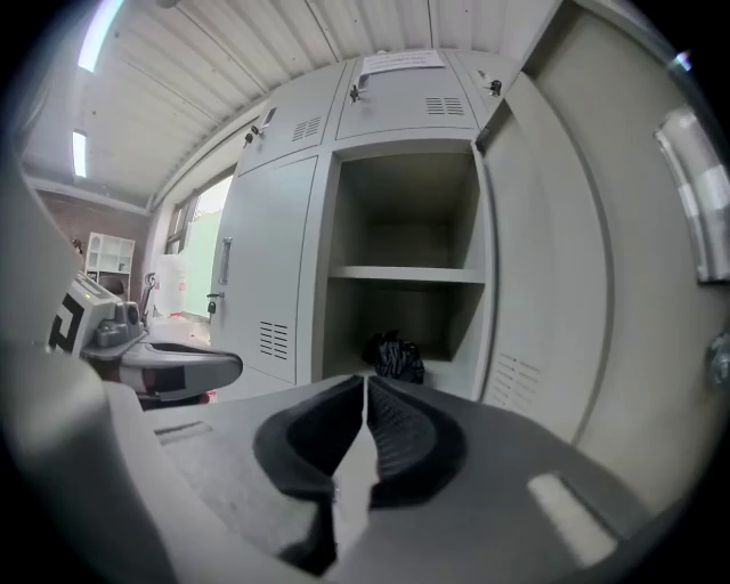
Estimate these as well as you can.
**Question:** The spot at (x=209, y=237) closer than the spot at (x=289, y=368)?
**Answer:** no

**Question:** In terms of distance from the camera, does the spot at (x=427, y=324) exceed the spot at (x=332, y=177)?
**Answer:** yes

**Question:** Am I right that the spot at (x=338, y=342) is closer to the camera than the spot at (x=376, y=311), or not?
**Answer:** yes

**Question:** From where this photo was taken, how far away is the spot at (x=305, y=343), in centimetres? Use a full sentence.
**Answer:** From the lens, the spot at (x=305, y=343) is about 25.9 cm away.

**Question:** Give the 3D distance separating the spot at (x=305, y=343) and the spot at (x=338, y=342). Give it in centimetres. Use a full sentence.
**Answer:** The direct distance between the spot at (x=305, y=343) and the spot at (x=338, y=342) works out to 13.8 cm.

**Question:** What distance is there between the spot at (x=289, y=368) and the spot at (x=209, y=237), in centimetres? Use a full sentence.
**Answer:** The Euclidean distance from the spot at (x=289, y=368) to the spot at (x=209, y=237) measures 235.3 cm.

